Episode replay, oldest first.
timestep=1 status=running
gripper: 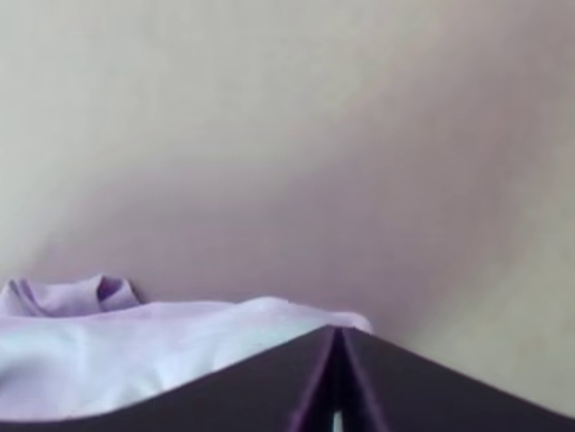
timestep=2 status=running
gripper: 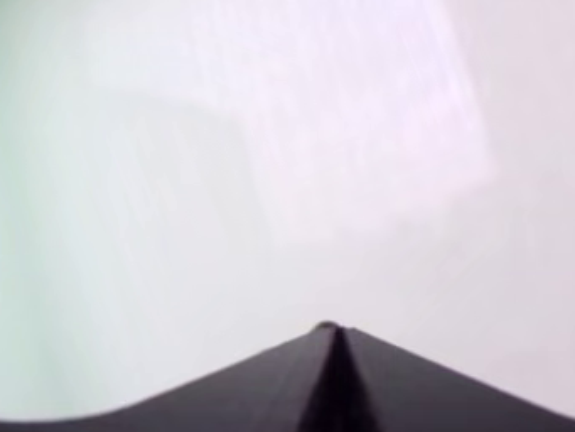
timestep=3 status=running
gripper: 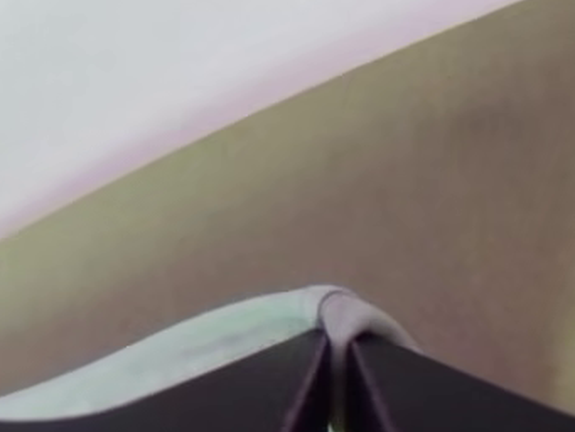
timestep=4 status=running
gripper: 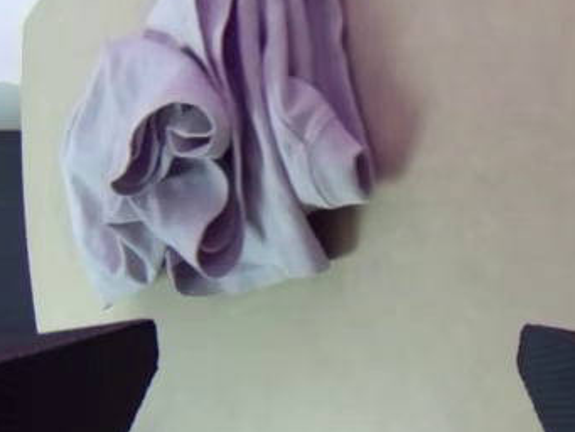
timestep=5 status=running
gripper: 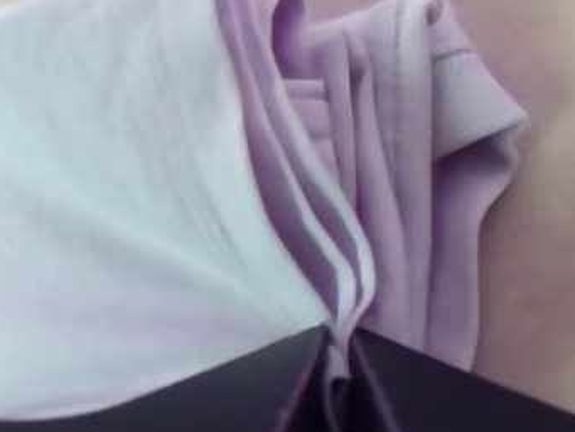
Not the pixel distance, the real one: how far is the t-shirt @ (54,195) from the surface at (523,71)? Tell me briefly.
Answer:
127 millimetres or so.
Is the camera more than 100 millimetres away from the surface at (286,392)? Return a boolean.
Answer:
False
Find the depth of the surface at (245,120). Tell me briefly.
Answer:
116 millimetres, roughly.
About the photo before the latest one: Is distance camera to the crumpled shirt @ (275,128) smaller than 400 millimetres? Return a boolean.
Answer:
True
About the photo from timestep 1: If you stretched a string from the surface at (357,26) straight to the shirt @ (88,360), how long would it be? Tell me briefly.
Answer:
I get 199 millimetres.
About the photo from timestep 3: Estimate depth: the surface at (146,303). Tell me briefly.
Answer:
The surface at (146,303) sits about 243 millimetres away.
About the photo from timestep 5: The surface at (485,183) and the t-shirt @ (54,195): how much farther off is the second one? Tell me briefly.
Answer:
About 32 millimetres.
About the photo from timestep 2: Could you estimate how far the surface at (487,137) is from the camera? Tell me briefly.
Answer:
Roughly 615 millimetres from the viewpoint.
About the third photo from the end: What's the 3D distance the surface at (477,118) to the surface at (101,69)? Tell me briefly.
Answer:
My estimate is 149 millimetres.
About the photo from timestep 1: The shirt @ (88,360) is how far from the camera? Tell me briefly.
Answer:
Looks like 249 millimetres.
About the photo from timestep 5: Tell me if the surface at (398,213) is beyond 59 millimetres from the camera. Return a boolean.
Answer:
True
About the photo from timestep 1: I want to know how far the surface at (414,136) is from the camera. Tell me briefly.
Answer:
About 247 millimetres.
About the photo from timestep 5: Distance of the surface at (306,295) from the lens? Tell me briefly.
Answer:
That's 115 millimetres.
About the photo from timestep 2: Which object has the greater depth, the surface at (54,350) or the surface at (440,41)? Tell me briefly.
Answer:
My answer is the surface at (54,350).
